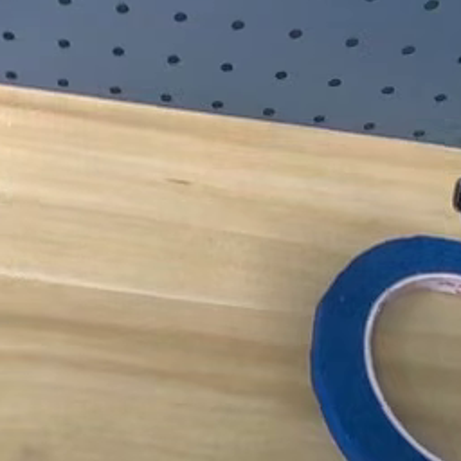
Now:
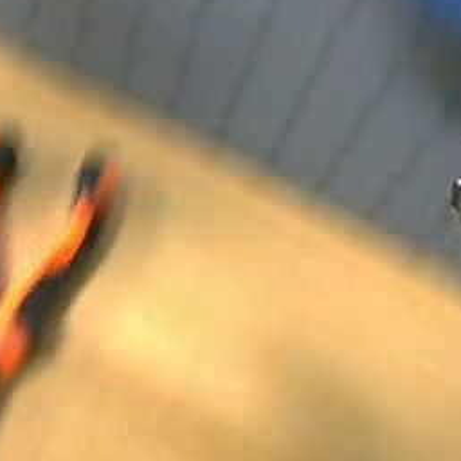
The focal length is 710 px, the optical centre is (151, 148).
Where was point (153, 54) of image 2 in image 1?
out of view
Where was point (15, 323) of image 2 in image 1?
out of view
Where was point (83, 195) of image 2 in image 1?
out of view
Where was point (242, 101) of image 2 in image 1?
[18, 20]
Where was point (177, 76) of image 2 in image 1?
out of view
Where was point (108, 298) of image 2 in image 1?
out of view
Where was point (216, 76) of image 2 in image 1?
out of view
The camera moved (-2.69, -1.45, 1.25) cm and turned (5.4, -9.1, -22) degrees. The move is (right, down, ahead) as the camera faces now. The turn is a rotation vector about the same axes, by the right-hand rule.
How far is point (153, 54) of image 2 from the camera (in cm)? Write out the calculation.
Same point in image 1: out of view, so can't triangulate
Depth ≈ 29.2 cm
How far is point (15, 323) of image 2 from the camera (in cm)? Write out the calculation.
Same point in image 1: out of view, so can't triangulate
Depth ≈ 22.6 cm
